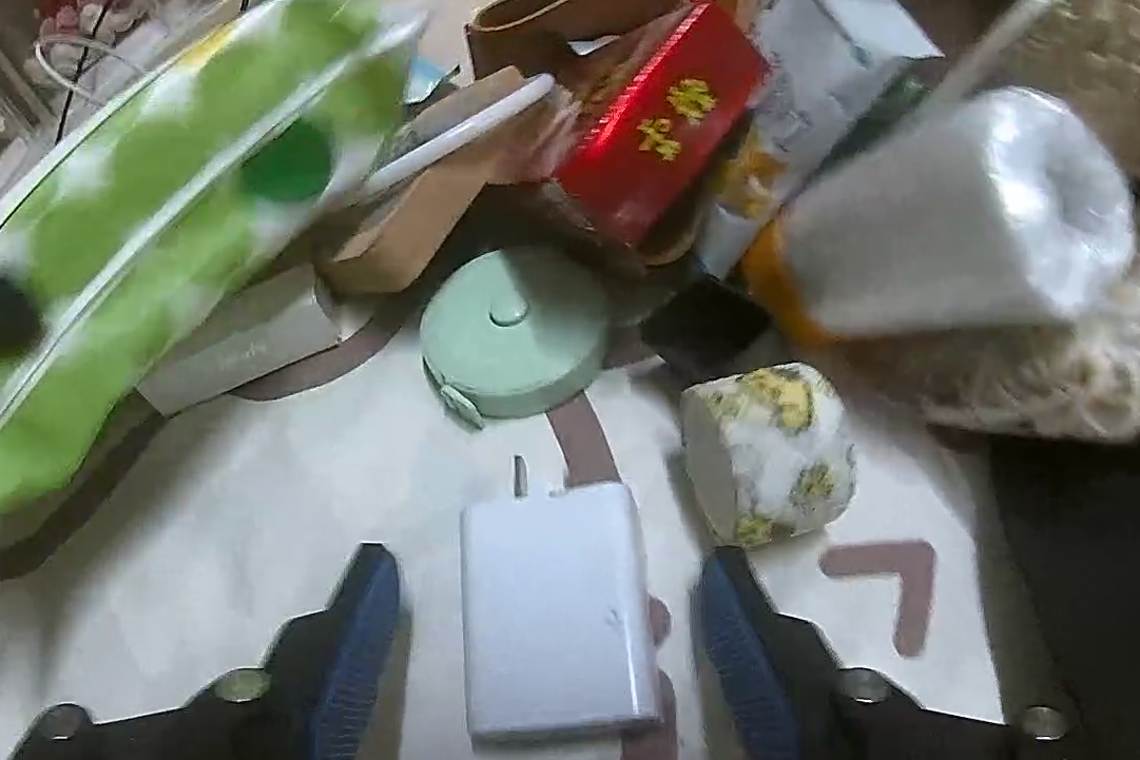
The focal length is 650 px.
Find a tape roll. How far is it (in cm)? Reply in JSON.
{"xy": [771, 460], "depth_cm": 10.7}
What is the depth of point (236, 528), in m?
0.16
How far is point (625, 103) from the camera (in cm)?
11.6
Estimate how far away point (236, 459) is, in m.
0.17
